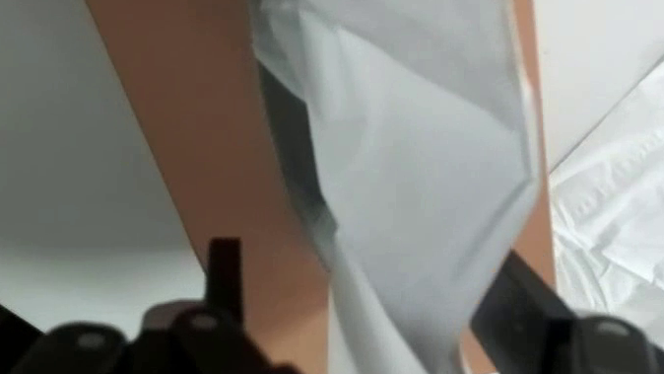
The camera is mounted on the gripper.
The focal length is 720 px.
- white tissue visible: 1.
